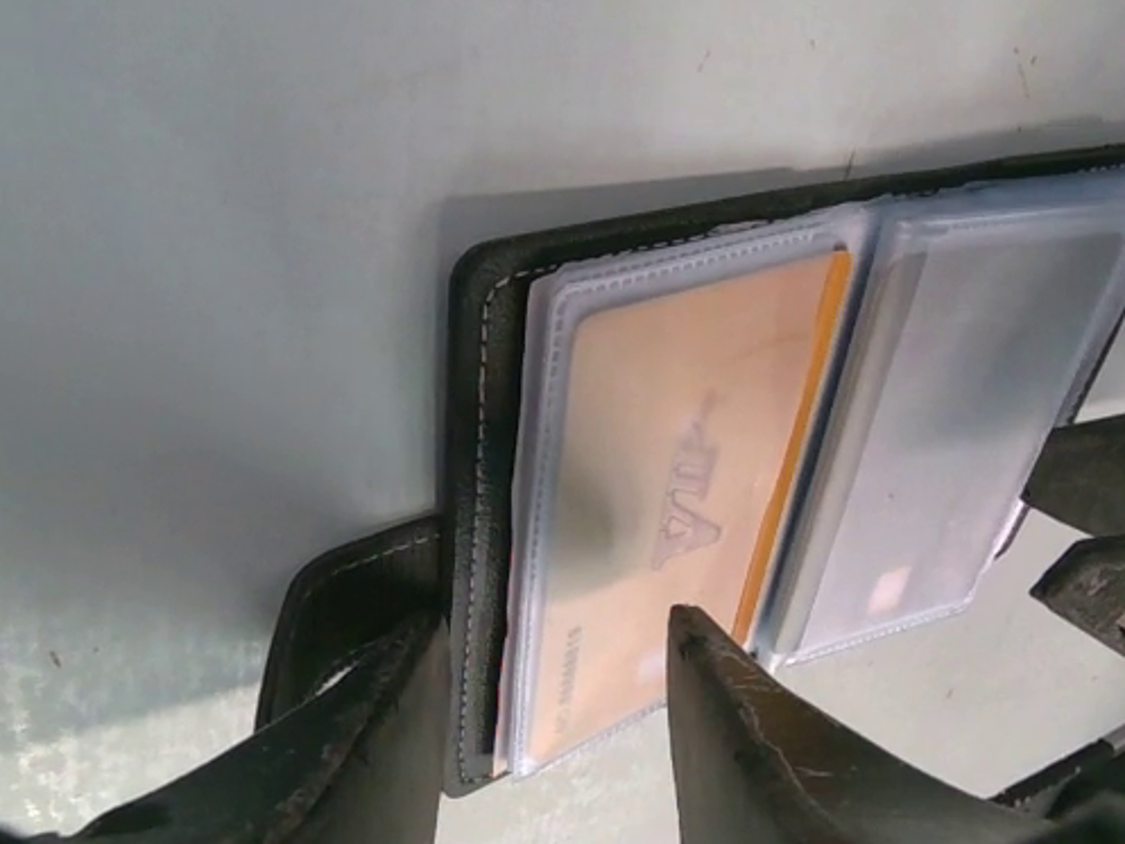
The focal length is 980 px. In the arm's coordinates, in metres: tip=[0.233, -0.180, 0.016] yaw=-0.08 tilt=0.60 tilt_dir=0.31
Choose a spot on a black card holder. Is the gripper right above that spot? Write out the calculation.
Black card holder: pixel (501, 263)
Spot straight below the gripper: (545, 617)
Error right in the image ≈ -0.004 m
Error up in the image ≈ 0.058 m
Image right, in the arm's axes = (cos(yaw), sin(yaw)) = (cos(-0.08), sin(-0.08)) = (0.997, -0.080)
Image up, in the arm's axes = (-sin(yaw), cos(yaw)) = (0.080, 0.997)
Move = error right × image right + error up × image up = -0.004 × (0.997, -0.080) + 0.058 × (0.080, 0.997) = (0.001, 0.058) m
New position = tip + move = (0.233, -0.180) + (0.001, 0.058) = (0.234, -0.122) m
Distance to move = √(0.001² + 0.058²) = 0.058 m
Lined up (within 0.02 m)? 0.058 ≥ 0.02, so no
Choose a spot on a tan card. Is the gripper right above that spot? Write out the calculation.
Tan card: pixel (696, 360)
Spot straight below the gripper: (545, 617)
Error right in the image ≈ 0.026 m
Error up in the image ≈ 0.036 m
Image right, in the arm's axes = (cos(yaw), sin(yaw)) = (cos(-0.08), sin(-0.08)) = (0.997, -0.080)
Image up, in the arm's axes = (-sin(yaw), cos(yaw)) = (0.080, 0.997)
Move = error right × image right + error up × image up = 0.026 × (0.997, -0.080) + 0.036 × (0.080, 0.997) = (0.029, 0.034) m
New position = tip + move = (0.233, -0.180) + (0.029, 0.034) = (0.262, -0.146) m
Distance to move = √(0.029² + 0.034²) = 0.045 m
Lined up (within 0.02 m)? 0.045 ≥ 0.02, so no
